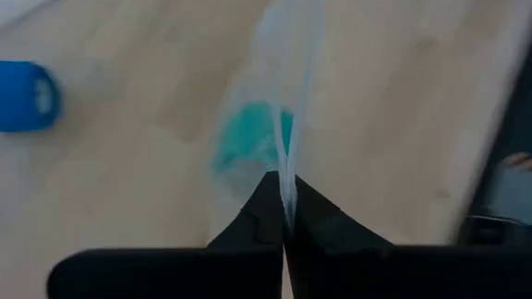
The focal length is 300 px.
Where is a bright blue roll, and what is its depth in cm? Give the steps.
Location: (7, 96)
Endpoints: (7, 61), (7, 131)
Size in pixels = 131 - 61 = 70 px
Physical size ≈ 5.1 cm
Distance = focal length * physical size / size in pixels = 300 * 5.1 / 70 = 21.9 cm
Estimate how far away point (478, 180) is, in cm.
28.6
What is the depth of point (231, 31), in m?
0.284
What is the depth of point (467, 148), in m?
0.291
